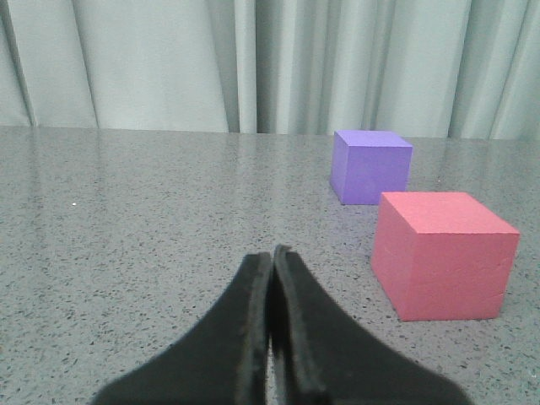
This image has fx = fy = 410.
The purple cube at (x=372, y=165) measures 8 centimetres across.
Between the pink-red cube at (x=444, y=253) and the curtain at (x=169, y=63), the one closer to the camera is the pink-red cube.
